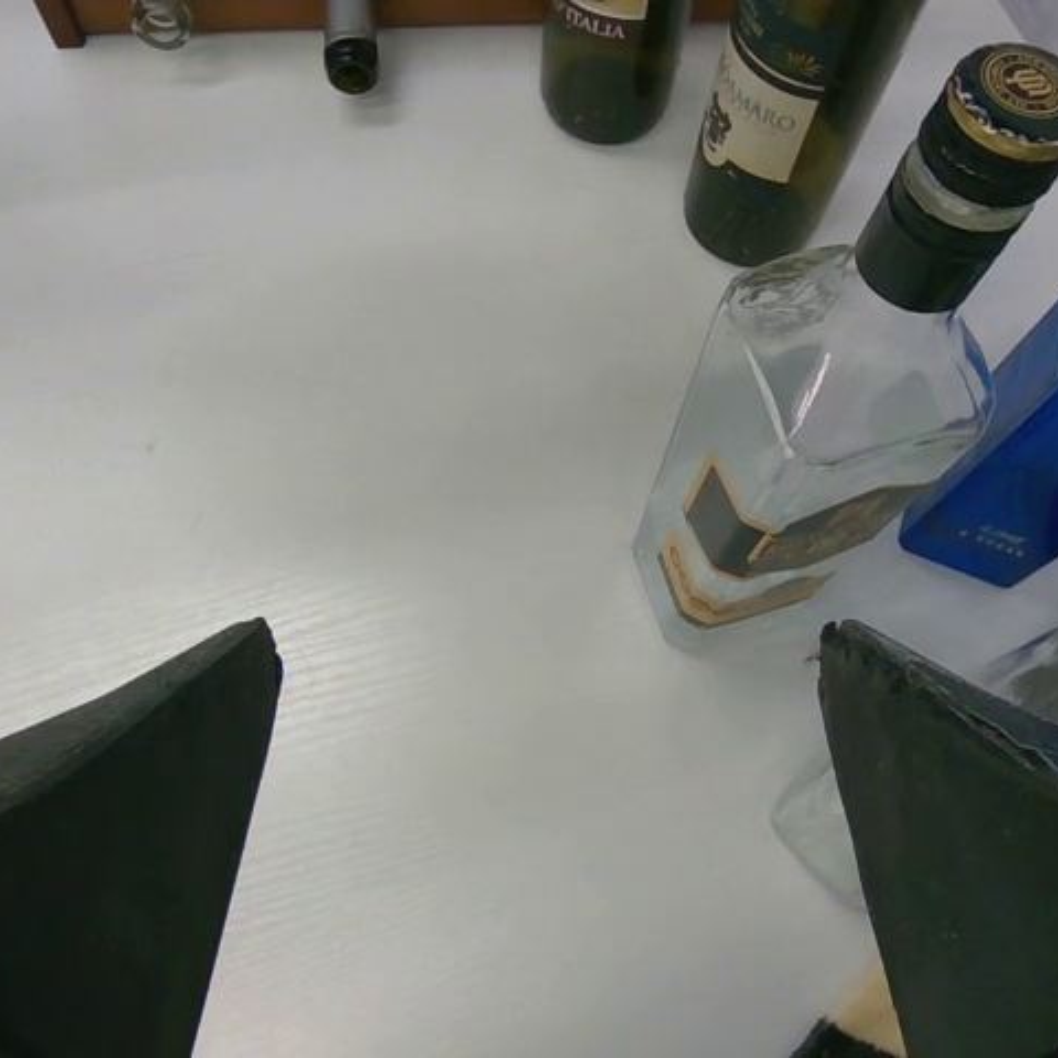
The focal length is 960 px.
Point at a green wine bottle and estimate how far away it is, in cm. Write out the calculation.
Pixel: (602, 115)
Edge pixels: (543, 72), (673, 72)
Size in pixels = 673 - 543 = 130 px
Actual size ≈ 6.9 cm
Depth = focal length · actual size / size in pixels = 960 · 6.9 / 130 = 51.0 cm
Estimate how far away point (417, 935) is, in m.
0.371
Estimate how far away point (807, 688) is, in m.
0.422
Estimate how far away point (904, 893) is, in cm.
11.3
